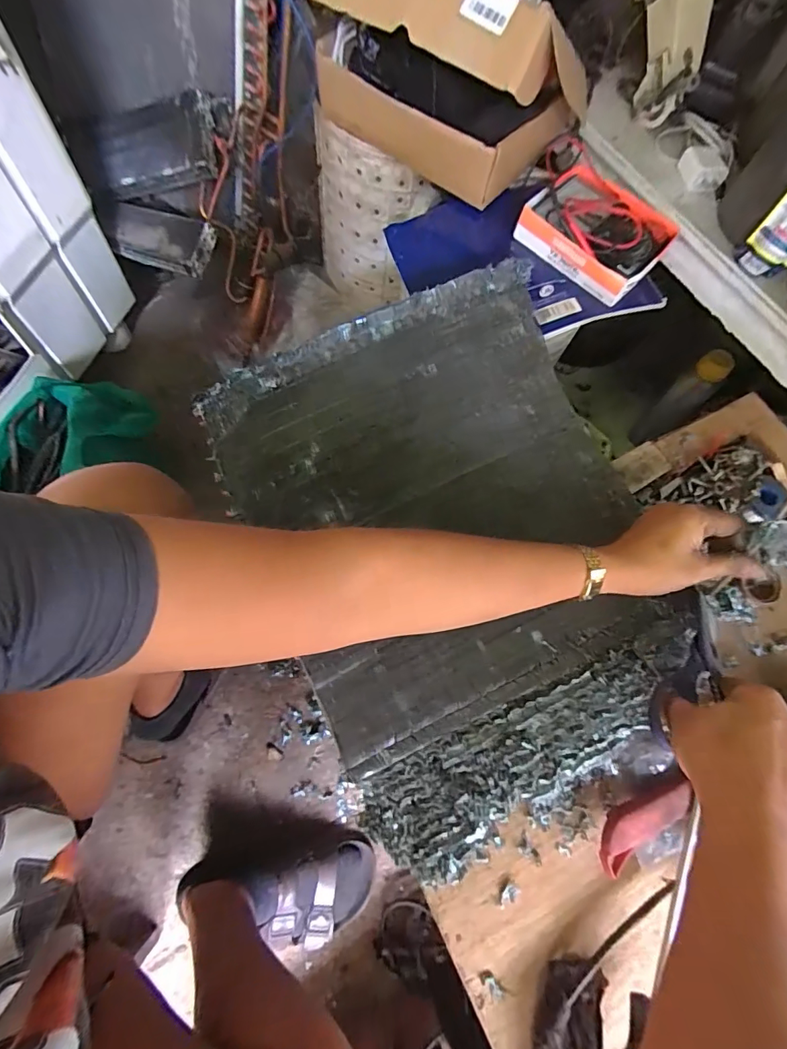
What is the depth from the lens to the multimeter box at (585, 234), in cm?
56.4
